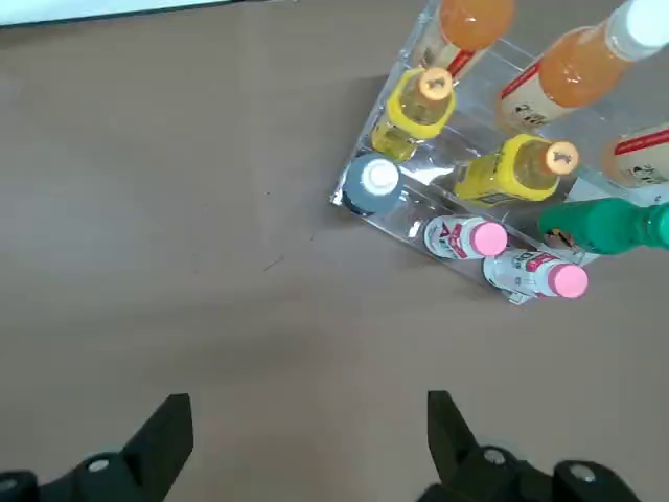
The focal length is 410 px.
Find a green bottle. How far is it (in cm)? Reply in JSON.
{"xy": [606, 224], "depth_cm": 43.8}
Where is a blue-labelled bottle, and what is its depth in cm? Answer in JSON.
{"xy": [370, 183], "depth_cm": 43.8}
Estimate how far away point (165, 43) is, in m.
0.641
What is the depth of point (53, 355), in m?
0.668
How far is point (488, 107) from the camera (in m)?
0.459
